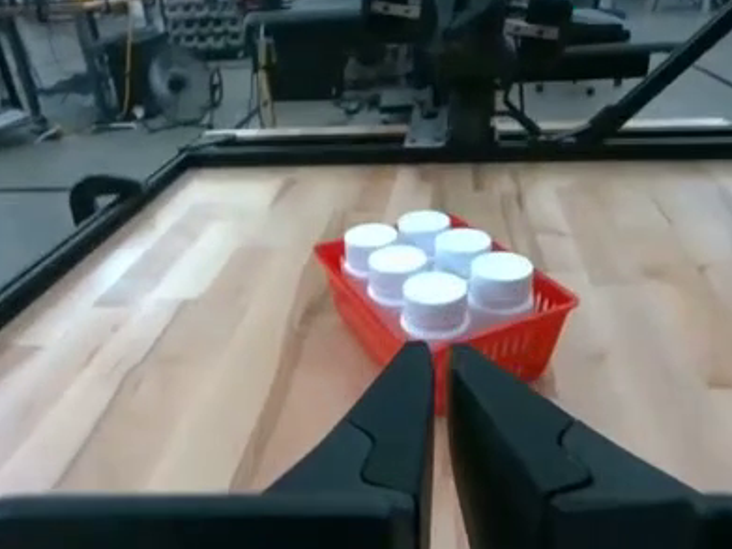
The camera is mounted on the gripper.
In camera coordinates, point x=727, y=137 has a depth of 53.4 centimeters.
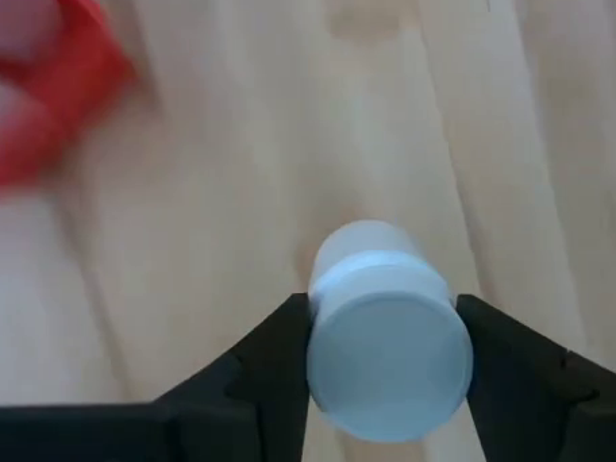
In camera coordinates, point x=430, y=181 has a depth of 21.0 centimeters.
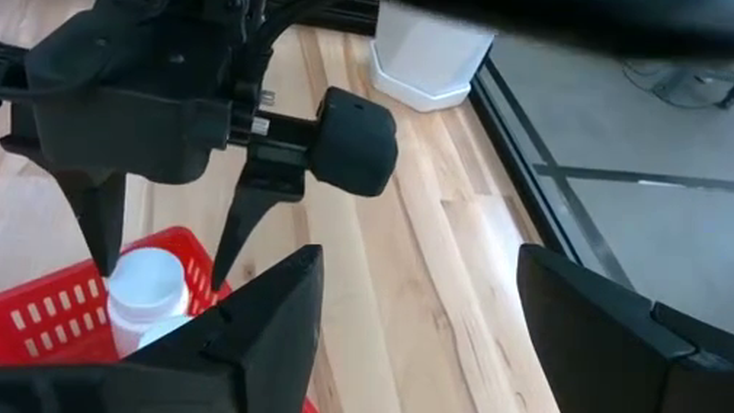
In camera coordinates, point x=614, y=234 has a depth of 187.1 centimeters.
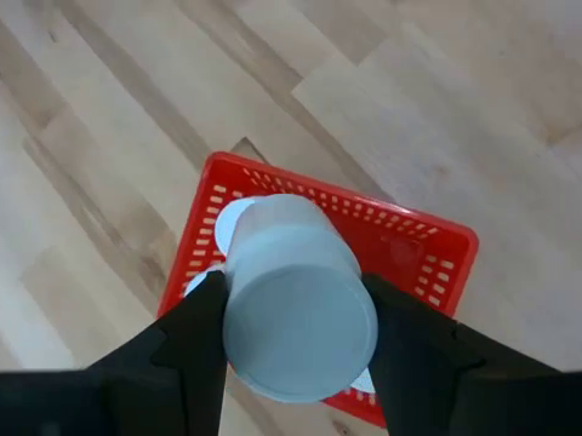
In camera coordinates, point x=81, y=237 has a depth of 30.0 centimeters.
